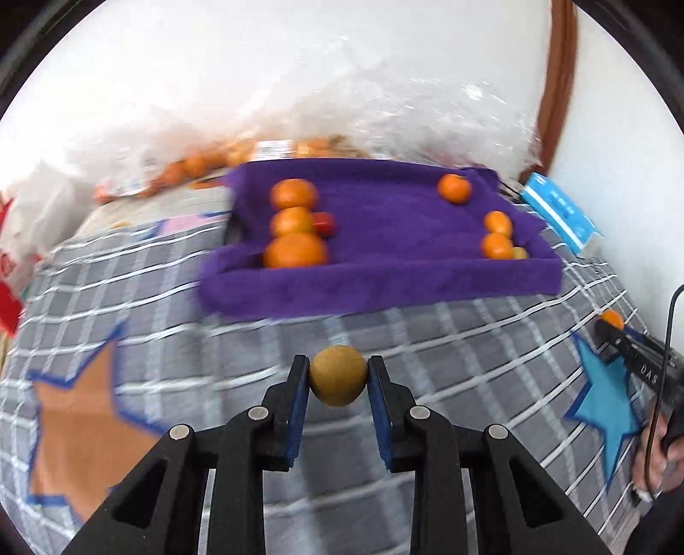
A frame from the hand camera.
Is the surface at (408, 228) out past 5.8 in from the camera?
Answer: Yes
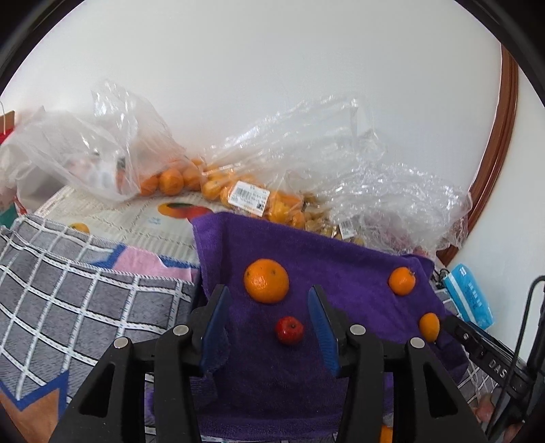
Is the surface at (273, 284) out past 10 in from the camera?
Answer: No
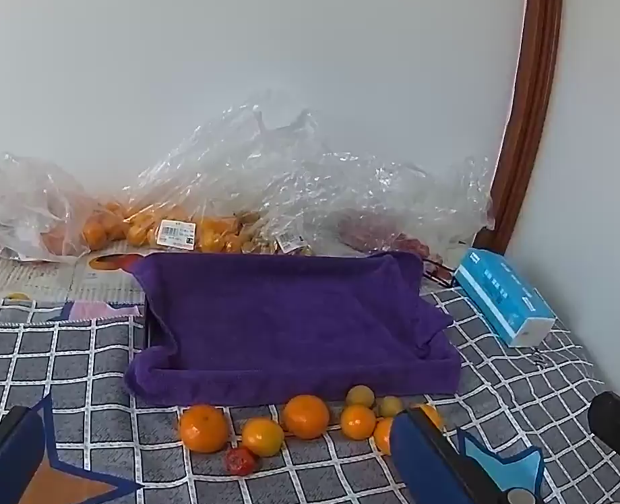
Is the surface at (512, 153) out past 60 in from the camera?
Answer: No
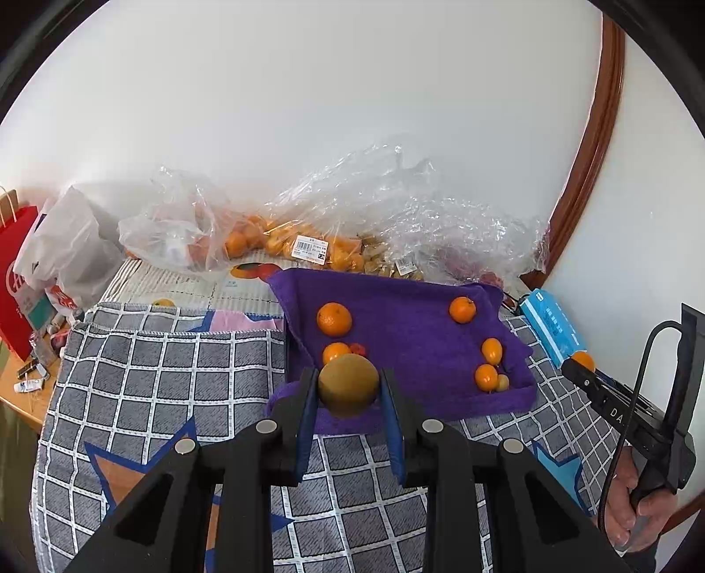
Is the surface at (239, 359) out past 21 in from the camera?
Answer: No
